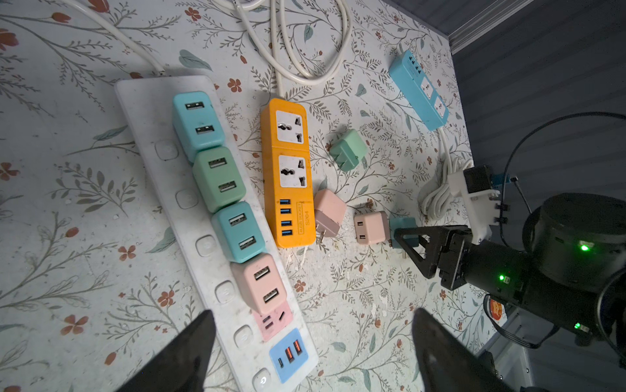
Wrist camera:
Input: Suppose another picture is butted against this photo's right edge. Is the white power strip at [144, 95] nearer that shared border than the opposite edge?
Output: No.
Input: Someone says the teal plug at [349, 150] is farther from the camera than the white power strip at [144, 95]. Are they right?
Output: Yes.
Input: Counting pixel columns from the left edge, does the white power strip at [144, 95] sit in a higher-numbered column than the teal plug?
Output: No.
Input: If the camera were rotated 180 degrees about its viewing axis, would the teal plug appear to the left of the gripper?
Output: Yes.
